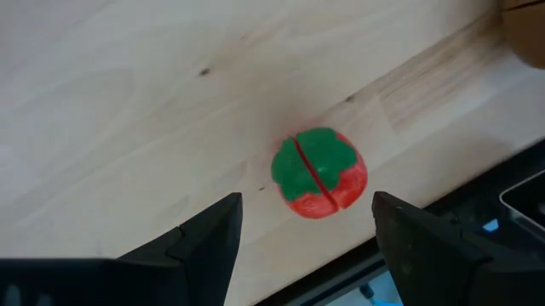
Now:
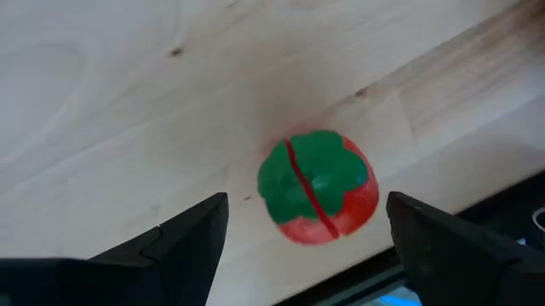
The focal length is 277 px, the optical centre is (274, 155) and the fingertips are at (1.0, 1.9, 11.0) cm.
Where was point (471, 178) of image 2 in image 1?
[447, 165]
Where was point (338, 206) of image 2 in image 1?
[336, 183]
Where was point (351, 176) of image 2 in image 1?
[344, 160]
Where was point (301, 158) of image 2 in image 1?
[305, 149]
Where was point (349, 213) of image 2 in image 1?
[345, 190]
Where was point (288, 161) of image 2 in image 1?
[296, 151]
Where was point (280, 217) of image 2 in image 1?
[291, 195]
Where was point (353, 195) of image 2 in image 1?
[347, 174]
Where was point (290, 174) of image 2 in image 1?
[298, 161]
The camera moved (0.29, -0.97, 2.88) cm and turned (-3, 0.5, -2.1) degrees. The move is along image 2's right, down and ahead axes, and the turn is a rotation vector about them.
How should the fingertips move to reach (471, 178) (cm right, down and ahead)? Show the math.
Match in image 1: (447, 165)
Lens distortion: small
With the camera's turn undone = (447, 165) rotated by (3, -0.5, 2.1) degrees = (443, 157)
Disparity in x = 443 - 471 = -28 px
Pixels from centre = 443 - 274 = 169 px
Depth = (focal length * move right - pixels from centre * move ahead) / disparity = (277 * 0.29 - 169 * 2.88) / (-28) = (80.33 - 486.72) / (-28) = -406.39 / (-28) = 14.5 cm
Right of the camera = (x - centre x) * depth / focal length = (471 - 274) * 14.5 / 277 = 10.3 cm
Down from the camera = (y - centre y) * depth / focal length = (178 - 155) * 14.5 / 277 = 1.2 cm
From the fingertips = (right, down, depth) - fingertips = (10.3, 1.2, 14.5) - (1.0, 1.9, 11.0) = (9.3, -0.7, 3.5) cm
Is that point where the fingertips would close? no
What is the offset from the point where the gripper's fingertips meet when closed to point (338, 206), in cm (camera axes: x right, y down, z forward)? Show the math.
Match in image 1: (336, 183)
Lens distortion: small
With the camera's turn undone = (336, 183) rotated by (3, -0.5, 2.1) degrees = (332, 171)
Disparity in y = 171 - 206 = -35 px
Pixels from centre = 171 - 155 = 16 px
Depth = (focal length * move down - pixels from centre * move ahead) / disparity = (277 * (-0.97) - 16 * 2.88) / (-35) = (-268.69 - 46.08) / (-35) = -314.77 / (-35) = 9.0 cm
Right of the camera = (x - centre x) * depth / focal length = (338 - 274) * 9.0 / 277 = 2.1 cm
Down from the camera = (y - centre y) * depth / focal length = (206 - 155) * 9.0 / 277 = 1.7 cm
From the fingertips = (right, down, depth) - fingertips = (2.1, 1.7, 9.0) - (1.0, 1.9, 11.0) = (1.1, -0.2, -2.0) cm
Is that point where the fingertips would close? yes
